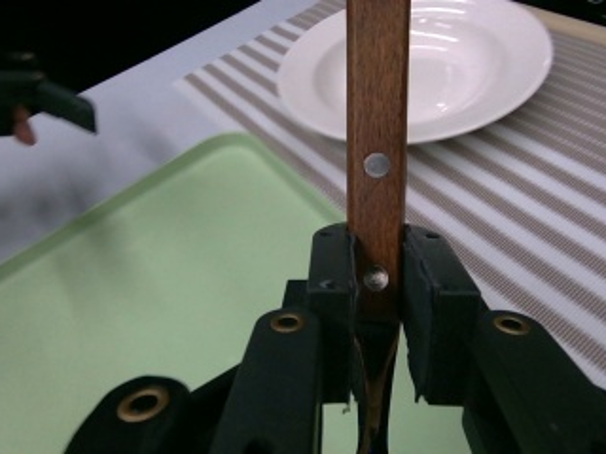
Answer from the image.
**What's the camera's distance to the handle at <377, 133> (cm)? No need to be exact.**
around 8 cm

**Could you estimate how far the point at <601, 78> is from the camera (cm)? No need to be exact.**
around 30 cm

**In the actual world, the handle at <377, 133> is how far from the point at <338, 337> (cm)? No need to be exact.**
around 4 cm

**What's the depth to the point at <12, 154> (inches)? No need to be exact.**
around 17 in

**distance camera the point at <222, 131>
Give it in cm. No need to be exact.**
around 37 cm

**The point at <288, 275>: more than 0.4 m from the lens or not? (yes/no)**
no

